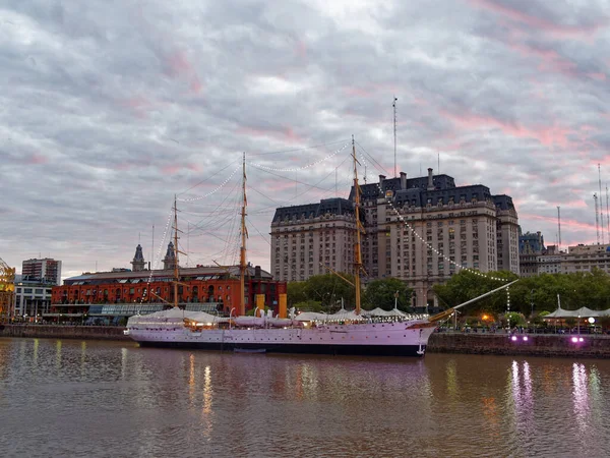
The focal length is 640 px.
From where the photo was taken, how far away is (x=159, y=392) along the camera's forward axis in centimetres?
5275

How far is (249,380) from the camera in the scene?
61000mm

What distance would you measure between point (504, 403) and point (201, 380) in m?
28.5

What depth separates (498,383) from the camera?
5841 cm

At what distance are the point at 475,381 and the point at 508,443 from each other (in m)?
26.0

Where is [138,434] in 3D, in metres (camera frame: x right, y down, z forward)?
(-9.49, 11.69, 36.31)

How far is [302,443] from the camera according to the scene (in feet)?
112

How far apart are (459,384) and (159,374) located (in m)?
31.1

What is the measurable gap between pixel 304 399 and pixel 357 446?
15.1 metres

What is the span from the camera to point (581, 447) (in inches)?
1320

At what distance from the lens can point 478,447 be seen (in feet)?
109

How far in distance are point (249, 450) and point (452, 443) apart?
35.6 ft

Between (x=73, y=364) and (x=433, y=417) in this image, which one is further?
(x=73, y=364)

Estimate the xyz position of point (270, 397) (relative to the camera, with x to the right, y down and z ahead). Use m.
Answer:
(-2.66, 13.13, 49.62)

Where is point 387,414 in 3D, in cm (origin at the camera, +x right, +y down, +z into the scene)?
(549, 1230, 4216)

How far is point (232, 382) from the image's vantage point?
5950 cm

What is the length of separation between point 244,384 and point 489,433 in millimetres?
26553

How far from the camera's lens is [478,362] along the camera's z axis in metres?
78.6

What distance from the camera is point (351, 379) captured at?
61.4 meters

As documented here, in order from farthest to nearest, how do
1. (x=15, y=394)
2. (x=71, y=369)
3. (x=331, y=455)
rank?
1. (x=71, y=369)
2. (x=15, y=394)
3. (x=331, y=455)

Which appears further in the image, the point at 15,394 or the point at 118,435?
the point at 15,394

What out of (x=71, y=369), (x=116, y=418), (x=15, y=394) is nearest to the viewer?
(x=116, y=418)

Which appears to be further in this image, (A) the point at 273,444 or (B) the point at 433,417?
(B) the point at 433,417
